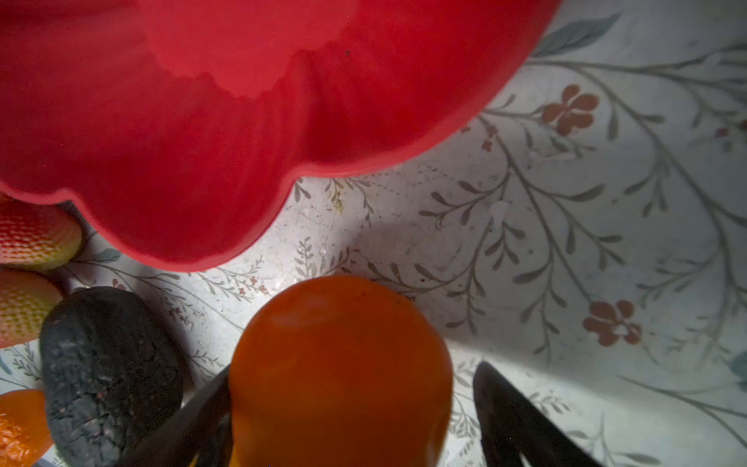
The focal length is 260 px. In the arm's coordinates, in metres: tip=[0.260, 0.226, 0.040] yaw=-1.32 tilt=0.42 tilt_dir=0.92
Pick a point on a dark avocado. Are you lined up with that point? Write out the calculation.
Dark avocado: pixel (110, 360)
Going straight down, the gripper lands at: (375, 330)
Gap right in the picture: about -0.120 m
Gap up in the picture: about -0.013 m
Picture right, in the arm's axes = (cos(yaw), sin(yaw)) = (cos(-1.32), sin(-1.32)) = (0.248, -0.969)
Picture up, in the arm's axes = (-sin(yaw), cos(yaw)) = (0.969, 0.248)
Move = gap right * picture right + gap up * picture up = -0.120 * (0.248, -0.969) + (-0.013) * (0.969, 0.248) = (-0.042, 0.113) m
New position = tip + move = (0.260, 0.226) + (-0.042, 0.113) = (0.218, 0.339) m
Length of the move = sqrt((-0.042)^2 + 0.113^2) = 0.121 m
Lined up (within 0.02 m)? 0.121 >= 0.02, so no
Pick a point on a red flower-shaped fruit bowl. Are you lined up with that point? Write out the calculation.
Red flower-shaped fruit bowl: pixel (172, 107)
Going straight down, the gripper lands at: (375, 330)
Gap right in the picture: about -0.093 m
Gap up in the picture: about 0.097 m
Picture right, in the arm's axes = (cos(yaw), sin(yaw)) = (cos(-1.32), sin(-1.32)) = (0.248, -0.969)
Picture up, in the arm's axes = (-sin(yaw), cos(yaw)) = (0.969, 0.248)
Move = gap right * picture right + gap up * picture up = -0.093 * (0.248, -0.969) + 0.097 * (0.969, 0.248) = (0.071, 0.114) m
New position = tip + move = (0.260, 0.226) + (0.071, 0.114) = (0.331, 0.340) m
Length of the move = sqrt(0.071^2 + 0.114^2) = 0.134 m
Lined up (within 0.02 m)? 0.134 >= 0.02, so no
